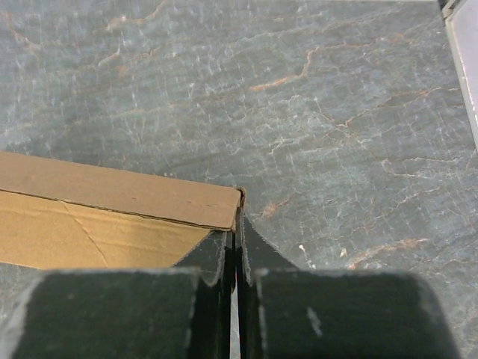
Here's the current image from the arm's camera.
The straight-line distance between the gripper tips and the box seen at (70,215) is 88 mm.
